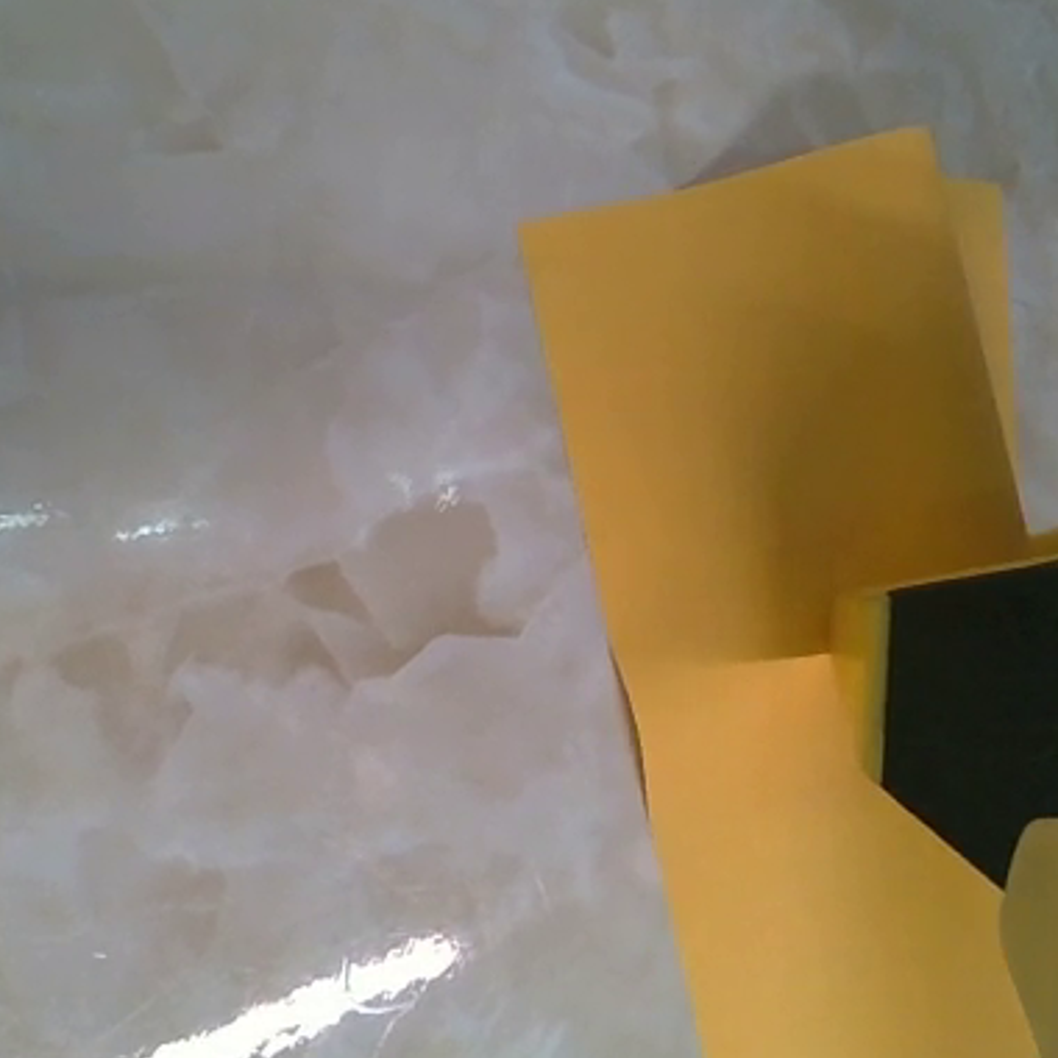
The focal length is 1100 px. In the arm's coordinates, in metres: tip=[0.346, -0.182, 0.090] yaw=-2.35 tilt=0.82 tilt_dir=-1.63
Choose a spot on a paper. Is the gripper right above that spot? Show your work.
Paper: at (780, 430)
Going straight down, the gripper lands at: (120, 727)
Error right in the picture ≈ 0.135 m
Error up in the picture ≈ 0.049 m
Picture right, in the arm's axes = (cos(yaw), sin(yaw)) = (cos(-2.35), sin(-2.35)) = (-0.703, -0.711)
Picture up, in the arm's axes = (-sin(yaw), cos(yaw)) = (0.711, -0.703)
Move = error right × picture right + error up × picture up = 0.135 × (-0.703, -0.711) + 0.049 × (0.711, -0.703) = (-0.060, -0.130) m
Target = tip + move = (0.346, -0.182) + (-0.060, -0.130) = (0.286, -0.312) m
Length of the move = √((-0.060)² + (-0.130)²) = 0.143 m
Lined up (within 0.02 m)? 0.143 ≥ 0.02, so no
